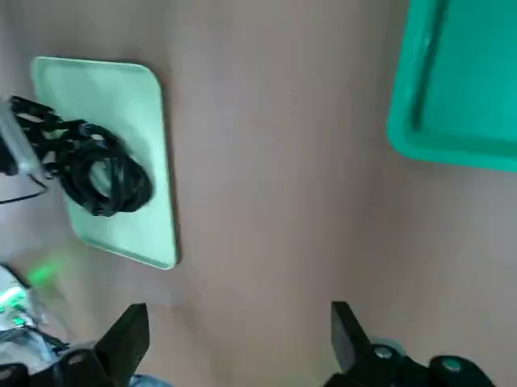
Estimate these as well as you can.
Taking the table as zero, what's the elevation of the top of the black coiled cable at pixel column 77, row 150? about 2.4 inches
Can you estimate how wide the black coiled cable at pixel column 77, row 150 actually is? about 6.8 inches
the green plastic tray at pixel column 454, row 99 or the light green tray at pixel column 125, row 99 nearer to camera the green plastic tray
